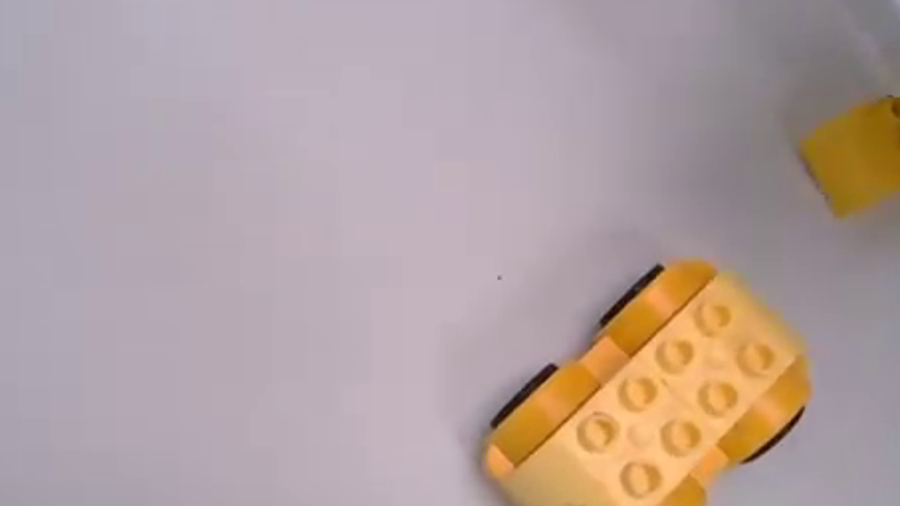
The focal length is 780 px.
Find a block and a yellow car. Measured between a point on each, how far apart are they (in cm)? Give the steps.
Block: at (891, 145), depth ≈ 25.6 cm
Yellow car: at (607, 449), depth ≈ 19.9 cm
Gap in the image plane ≈ 14.1 cm
Depth gap = 25.6 − 19.9 = 5.7 cm
Straight-line distance = √(gap in the image plane² + depth gap²) = √(14.1² + 5.7²) = 15.2 cm
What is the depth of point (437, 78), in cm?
27.5
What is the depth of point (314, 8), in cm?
27.9
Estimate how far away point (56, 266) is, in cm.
24.2
